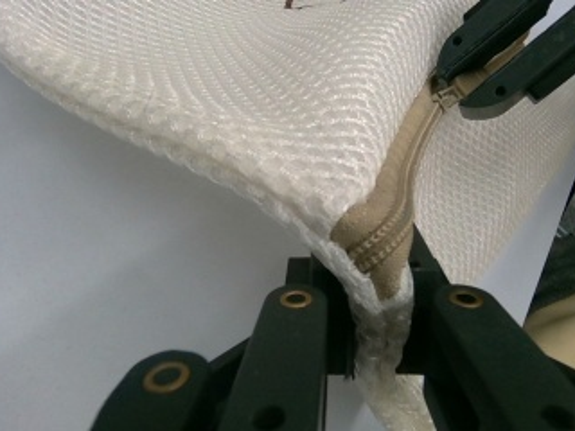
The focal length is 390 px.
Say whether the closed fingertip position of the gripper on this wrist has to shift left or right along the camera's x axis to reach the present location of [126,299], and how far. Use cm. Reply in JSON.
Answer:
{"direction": "left", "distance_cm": 6.1}

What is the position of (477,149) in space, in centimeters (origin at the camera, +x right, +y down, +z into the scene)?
(8.6, -3.0, 17.1)

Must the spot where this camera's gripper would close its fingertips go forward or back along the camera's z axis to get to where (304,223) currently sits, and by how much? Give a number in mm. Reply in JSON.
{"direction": "back", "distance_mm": 38}

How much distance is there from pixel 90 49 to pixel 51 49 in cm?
1.0

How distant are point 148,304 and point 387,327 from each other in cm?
6.4

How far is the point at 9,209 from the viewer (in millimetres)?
107

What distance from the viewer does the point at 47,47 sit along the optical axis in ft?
0.317

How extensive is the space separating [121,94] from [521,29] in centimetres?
11.3

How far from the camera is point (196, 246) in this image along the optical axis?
118mm

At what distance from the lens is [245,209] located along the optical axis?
0.383 feet

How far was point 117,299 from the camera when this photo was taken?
0.344 ft

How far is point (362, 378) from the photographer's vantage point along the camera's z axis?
84 millimetres

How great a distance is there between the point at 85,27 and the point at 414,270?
0.105 m

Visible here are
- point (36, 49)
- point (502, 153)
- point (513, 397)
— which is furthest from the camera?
point (502, 153)

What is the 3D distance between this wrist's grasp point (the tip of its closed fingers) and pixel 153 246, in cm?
5.7

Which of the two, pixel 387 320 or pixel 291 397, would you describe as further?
pixel 387 320

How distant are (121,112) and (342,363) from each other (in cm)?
7.0

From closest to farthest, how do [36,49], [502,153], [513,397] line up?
[513,397]
[36,49]
[502,153]

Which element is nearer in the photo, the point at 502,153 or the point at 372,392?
the point at 372,392

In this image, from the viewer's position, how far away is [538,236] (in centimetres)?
17.3

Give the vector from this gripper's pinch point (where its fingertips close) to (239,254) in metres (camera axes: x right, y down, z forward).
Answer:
(-0.033, 0.004, 0.009)

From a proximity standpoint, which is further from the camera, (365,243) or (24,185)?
(24,185)

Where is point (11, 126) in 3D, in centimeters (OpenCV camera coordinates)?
(-7.9, -2.6, 11.9)

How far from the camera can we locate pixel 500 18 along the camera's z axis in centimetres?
10.9

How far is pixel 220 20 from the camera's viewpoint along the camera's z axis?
0.152 metres

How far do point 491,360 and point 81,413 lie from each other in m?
0.088

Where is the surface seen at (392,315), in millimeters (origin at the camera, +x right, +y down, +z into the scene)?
(20, 19, 74)
